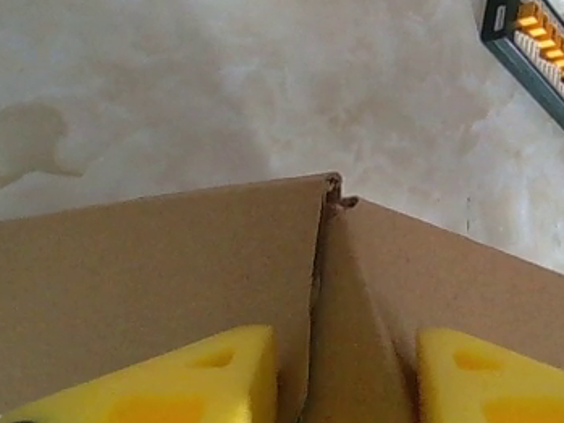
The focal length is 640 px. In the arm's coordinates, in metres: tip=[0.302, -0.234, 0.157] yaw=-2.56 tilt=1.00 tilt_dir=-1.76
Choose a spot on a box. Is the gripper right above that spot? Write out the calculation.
Box: at (86, 293)
Spot straight below the gripper: (342, 361)
Gap right in the picture ≈ -0.002 m
Gap up in the picture ≈ 0.006 m
Picture right, in the arm's axes = (cos(yaw), sin(yaw)) = (cos(-2.56), sin(-2.56)) = (-0.836, -0.549)
Picture up, in the arm's axes = (-sin(yaw), cos(yaw)) = (0.549, -0.836)
Move = gap right * picture right + gap up * picture up = -0.002 * (-0.836, -0.549) + 0.006 * (0.549, -0.836) = (0.005, -0.004) m
Goal = tip + move = (0.302, -0.234) + (0.005, -0.004) = (0.307, -0.238) m
Distance to move = sqrt(0.005^2 + (-0.004)^2) = 0.006 m
Lined up (within 0.02 m)? 0.006 < 0.02, so yes
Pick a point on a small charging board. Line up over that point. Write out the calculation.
Small charging board: at (526, 34)
Spot straight below the gripper: (342, 361)
Gap right in the picture ≈ 0.328 m
Gap up in the picture ≈ 0.167 m
Picture right, in the arm's axes = (cos(yaw), sin(yaw)) = (cos(-2.56), sin(-2.56)) = (-0.836, -0.549)
Picture up, in the arm's axes = (-sin(yaw), cos(yaw)) = (0.549, -0.836)
Move = gap right * picture right + gap up * picture up = 0.328 * (-0.836, -0.549) + 0.167 * (0.549, -0.836) = (-0.183, -0.320) m
Goal = tip + move = (0.302, -0.234) + (-0.183, -0.320) = (0.119, -0.554) m
Distance to move = sqrt((-0.183)^2 + (-0.320)^2) = 0.369 m
Lined up before moving (within 0.02 m)? 0.369 >= 0.02, so no
